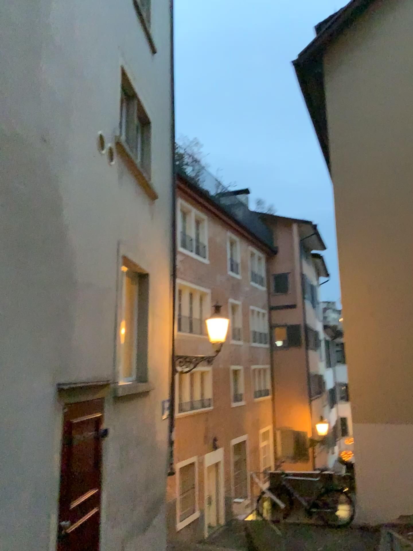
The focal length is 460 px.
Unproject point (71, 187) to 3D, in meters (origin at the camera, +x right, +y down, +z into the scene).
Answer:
(-1.27, -0.78, 4.33)

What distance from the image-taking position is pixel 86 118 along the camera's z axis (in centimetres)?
478

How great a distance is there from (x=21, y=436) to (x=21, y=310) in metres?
0.92

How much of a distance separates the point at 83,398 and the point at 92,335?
657mm

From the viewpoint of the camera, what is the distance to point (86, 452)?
165 inches

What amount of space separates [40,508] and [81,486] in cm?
51

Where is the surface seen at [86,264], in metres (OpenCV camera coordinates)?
(-1.21, -0.05, 4.62)

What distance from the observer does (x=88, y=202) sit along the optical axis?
4.71 metres

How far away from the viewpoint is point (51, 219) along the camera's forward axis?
3939 millimetres

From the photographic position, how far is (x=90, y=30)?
4.80 meters

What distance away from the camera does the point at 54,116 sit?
400 cm

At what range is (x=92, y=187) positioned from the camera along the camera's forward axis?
485 cm

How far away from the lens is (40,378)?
367cm

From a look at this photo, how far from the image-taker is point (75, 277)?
4.40 m

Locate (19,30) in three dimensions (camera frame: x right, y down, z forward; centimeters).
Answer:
(-136, -175, 335)
